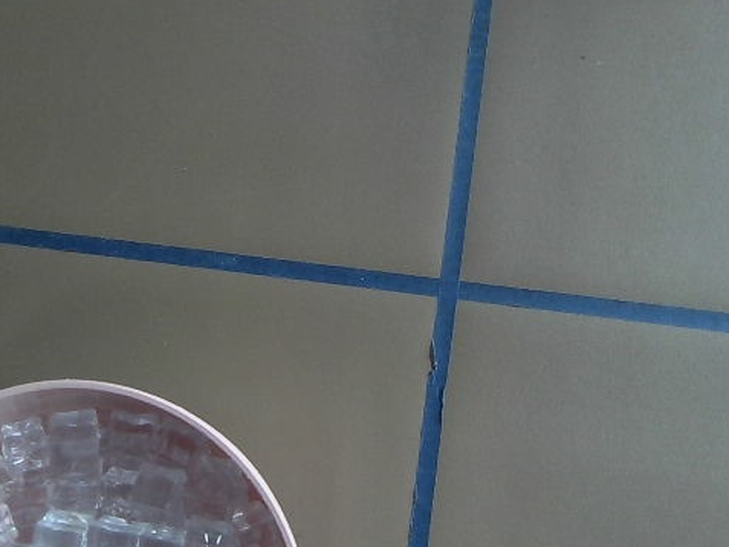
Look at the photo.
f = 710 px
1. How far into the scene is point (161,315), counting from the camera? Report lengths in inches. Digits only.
15.2
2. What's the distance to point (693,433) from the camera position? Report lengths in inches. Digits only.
14.8
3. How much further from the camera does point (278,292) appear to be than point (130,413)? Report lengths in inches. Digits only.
2.0
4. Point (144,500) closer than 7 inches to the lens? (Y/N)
N
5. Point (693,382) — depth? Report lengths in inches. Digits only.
14.9
